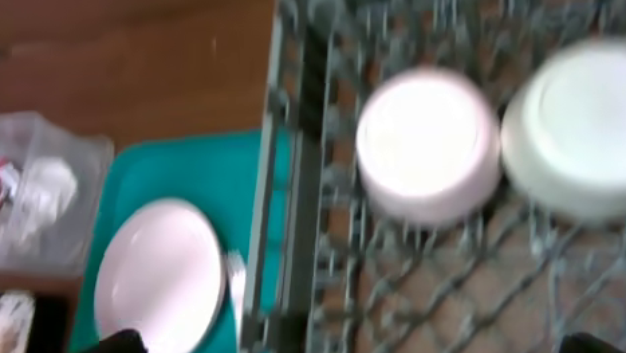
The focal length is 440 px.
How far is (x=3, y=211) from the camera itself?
2.075 feet

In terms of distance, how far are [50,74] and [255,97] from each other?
1.437 ft

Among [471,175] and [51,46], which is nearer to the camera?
[471,175]

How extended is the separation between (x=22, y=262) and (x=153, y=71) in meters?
0.308

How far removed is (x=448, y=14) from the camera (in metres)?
0.415

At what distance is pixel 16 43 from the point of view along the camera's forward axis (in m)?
0.843

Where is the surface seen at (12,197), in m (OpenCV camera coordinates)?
(-0.410, 0.030, 0.631)

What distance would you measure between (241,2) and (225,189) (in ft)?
0.840

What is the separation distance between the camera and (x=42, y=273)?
61.7cm

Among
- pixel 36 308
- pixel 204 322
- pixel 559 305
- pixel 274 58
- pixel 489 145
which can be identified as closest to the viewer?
pixel 489 145

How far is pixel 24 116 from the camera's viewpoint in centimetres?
56.6

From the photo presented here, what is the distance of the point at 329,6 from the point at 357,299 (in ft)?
0.967

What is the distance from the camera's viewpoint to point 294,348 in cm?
37.2

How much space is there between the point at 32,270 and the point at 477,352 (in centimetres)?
58.2

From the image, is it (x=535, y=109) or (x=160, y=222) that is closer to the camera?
(x=535, y=109)

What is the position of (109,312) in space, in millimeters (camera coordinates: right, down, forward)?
(-236, 158, 521)

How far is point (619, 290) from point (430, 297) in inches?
5.51

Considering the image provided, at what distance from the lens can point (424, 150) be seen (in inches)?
11.73

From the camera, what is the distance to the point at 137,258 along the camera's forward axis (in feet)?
1.748

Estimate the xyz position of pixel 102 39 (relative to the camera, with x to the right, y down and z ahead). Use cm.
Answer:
(-32.6, -21.3, 71.5)

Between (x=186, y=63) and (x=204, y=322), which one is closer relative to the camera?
(x=204, y=322)

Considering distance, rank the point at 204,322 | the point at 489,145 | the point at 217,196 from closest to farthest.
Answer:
the point at 489,145 → the point at 204,322 → the point at 217,196

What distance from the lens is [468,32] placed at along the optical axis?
395mm
